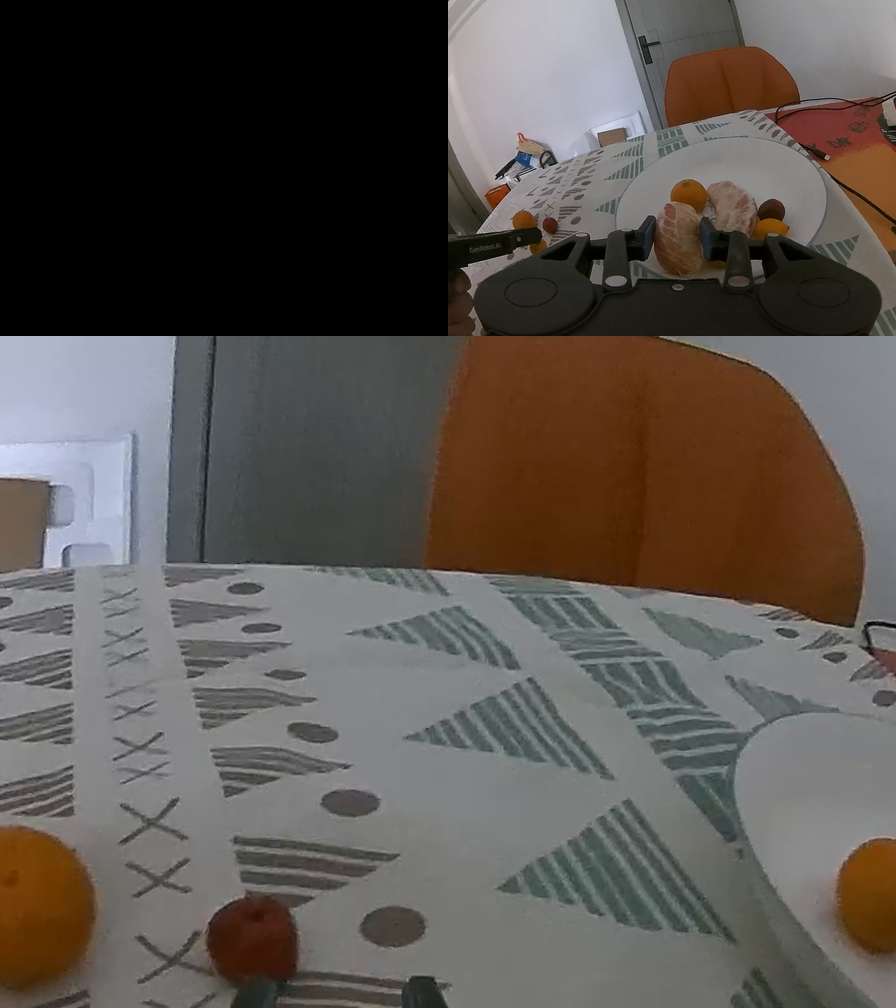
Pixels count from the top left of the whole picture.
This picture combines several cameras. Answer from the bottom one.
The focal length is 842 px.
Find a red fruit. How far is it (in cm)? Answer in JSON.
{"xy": [252, 937], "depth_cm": 20.7}
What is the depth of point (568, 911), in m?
0.245
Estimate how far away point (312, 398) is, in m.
1.469
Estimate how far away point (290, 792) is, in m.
0.271
